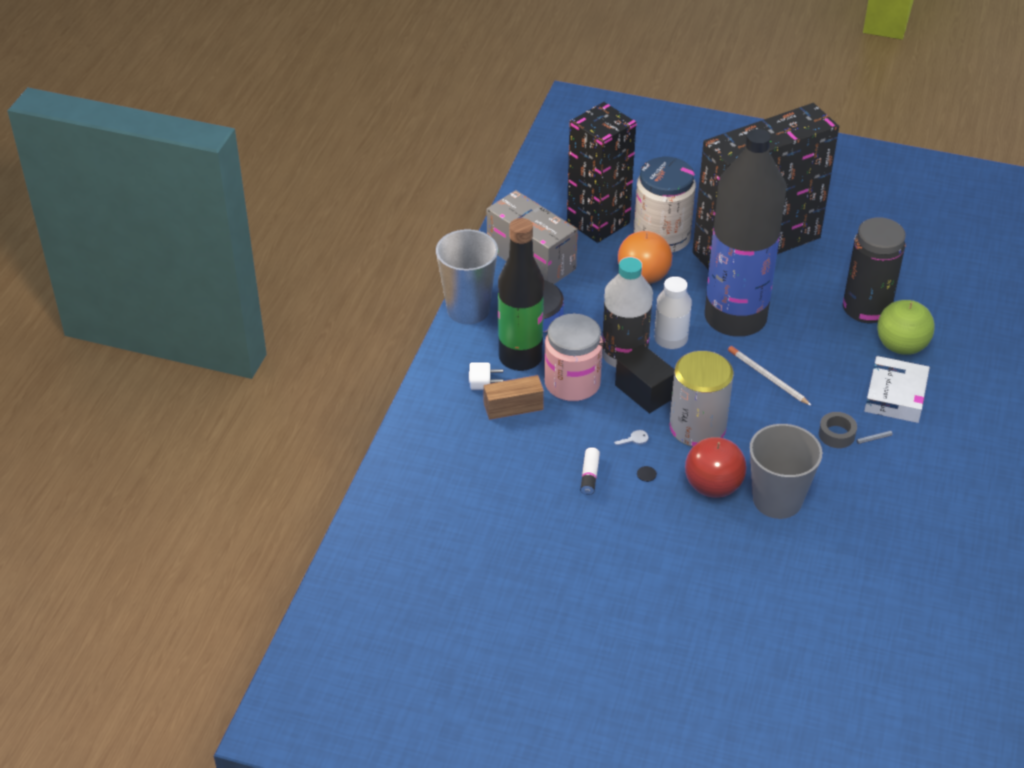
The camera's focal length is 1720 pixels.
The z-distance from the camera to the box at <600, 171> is 2.42 metres.
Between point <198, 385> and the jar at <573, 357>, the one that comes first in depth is the jar at <573, 357>.
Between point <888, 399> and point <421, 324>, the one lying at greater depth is point <421, 324>.
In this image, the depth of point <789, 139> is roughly 2.36 metres.
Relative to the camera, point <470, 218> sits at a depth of 3.92 metres.
